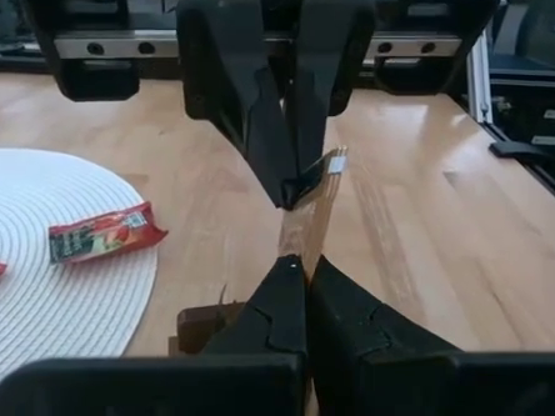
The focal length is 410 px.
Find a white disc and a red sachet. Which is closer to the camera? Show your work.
White disc: at (53, 310), depth: about 23.2 cm
Red sachet: at (118, 232), depth: about 27.5 cm
Depths: 23.2 < 27.5
Closer: white disc
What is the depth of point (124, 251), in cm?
27.1
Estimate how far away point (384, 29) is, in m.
0.176
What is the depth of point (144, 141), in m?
0.429
